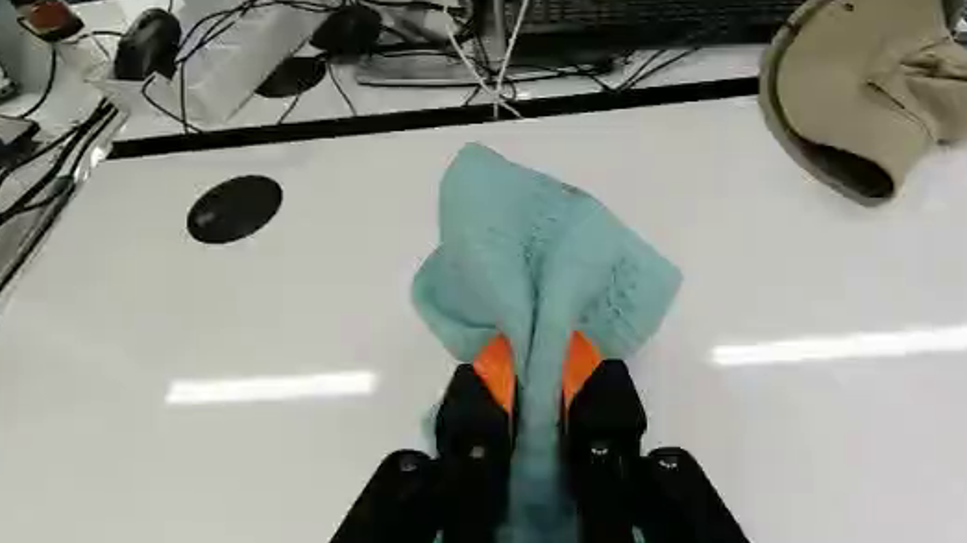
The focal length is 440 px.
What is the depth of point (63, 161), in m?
0.541
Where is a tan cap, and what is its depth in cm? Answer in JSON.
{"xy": [869, 82], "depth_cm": 43.9}
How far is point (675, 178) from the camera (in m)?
0.420
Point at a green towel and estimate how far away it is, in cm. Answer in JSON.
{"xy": [531, 265], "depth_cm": 15.8}
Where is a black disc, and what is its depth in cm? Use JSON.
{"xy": [241, 205], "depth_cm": 42.5}
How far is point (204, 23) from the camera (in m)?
0.512
